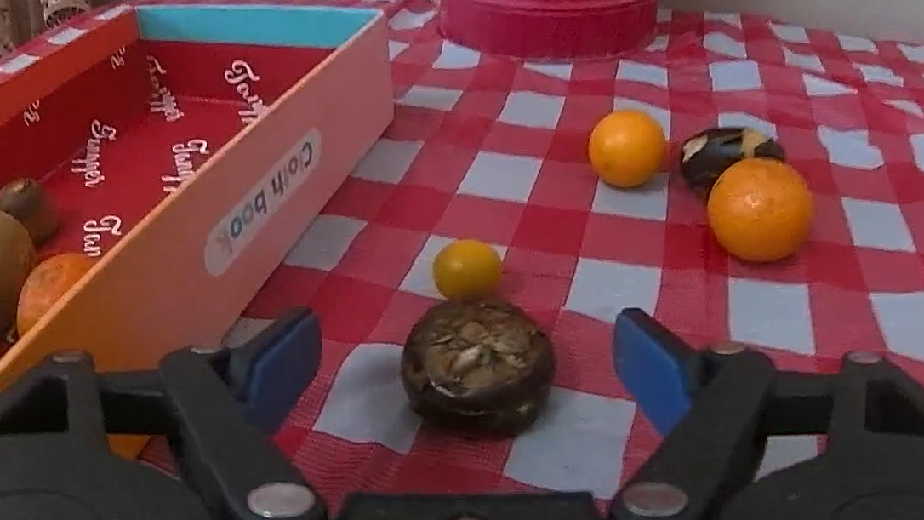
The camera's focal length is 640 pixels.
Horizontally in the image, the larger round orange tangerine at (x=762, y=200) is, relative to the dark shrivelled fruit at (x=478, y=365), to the right.
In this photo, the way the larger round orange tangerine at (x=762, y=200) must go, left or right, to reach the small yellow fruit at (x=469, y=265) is left.
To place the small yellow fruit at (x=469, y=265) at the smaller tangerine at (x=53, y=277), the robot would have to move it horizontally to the left in the image.
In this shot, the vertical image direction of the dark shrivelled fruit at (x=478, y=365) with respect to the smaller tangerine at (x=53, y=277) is down.
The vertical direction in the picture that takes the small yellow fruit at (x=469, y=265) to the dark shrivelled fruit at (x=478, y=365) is down.
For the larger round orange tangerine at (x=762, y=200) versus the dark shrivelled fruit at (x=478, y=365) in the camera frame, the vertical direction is up.
